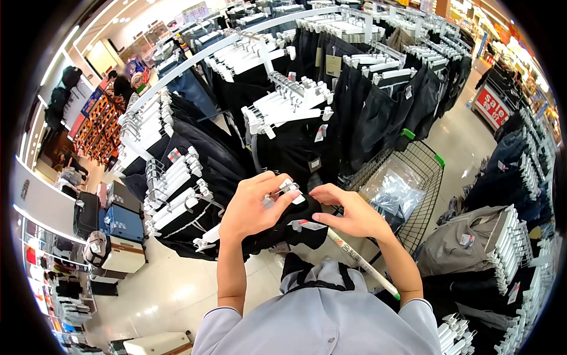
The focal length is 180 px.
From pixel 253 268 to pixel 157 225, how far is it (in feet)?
4.09

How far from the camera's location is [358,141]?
3.319 ft

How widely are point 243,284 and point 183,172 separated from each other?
1.400ft

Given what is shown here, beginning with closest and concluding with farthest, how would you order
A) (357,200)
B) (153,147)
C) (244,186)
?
(244,186)
(357,200)
(153,147)

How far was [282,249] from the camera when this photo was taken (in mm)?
611

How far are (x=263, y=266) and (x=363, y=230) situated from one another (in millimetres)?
1449

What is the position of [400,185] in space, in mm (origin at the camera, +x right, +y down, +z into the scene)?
(734, -24, 1075)

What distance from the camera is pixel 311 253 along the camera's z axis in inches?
58.02

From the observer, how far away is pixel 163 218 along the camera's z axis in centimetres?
49.2

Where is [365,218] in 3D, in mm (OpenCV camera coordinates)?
(127, 51, 296)

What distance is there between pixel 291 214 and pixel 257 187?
0.13 meters

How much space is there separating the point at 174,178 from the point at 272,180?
0.47 metres

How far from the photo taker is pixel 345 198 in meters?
0.31

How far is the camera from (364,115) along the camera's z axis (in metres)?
0.81

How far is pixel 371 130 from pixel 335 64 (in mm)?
413

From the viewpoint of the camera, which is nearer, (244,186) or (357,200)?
(244,186)

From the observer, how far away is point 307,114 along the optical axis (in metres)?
0.59

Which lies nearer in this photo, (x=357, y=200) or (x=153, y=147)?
(x=357, y=200)

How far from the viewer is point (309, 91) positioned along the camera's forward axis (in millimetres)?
609

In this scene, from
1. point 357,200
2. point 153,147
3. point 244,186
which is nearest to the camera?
point 244,186

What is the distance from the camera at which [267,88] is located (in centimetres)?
61.6

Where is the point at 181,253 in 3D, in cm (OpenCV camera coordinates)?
(-47.3, 27.5, 63.4)
